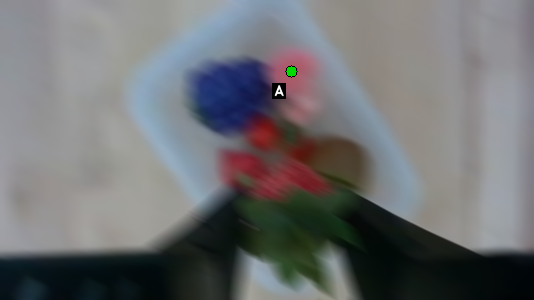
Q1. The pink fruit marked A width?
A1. 0.030 meters

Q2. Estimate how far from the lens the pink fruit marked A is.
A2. 0.168 meters

